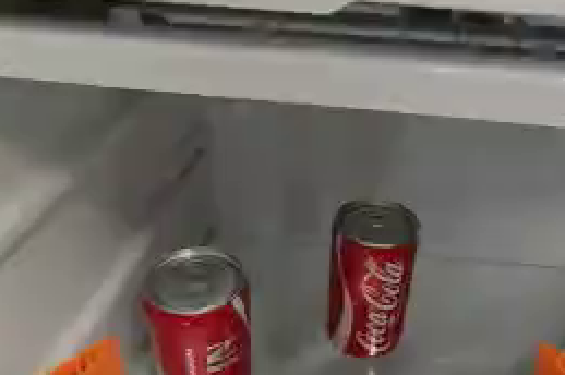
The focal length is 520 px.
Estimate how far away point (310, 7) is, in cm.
13.4
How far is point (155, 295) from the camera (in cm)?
27.4
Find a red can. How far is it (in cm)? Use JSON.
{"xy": [371, 234], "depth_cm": 33.0}
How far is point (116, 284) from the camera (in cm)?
30.9
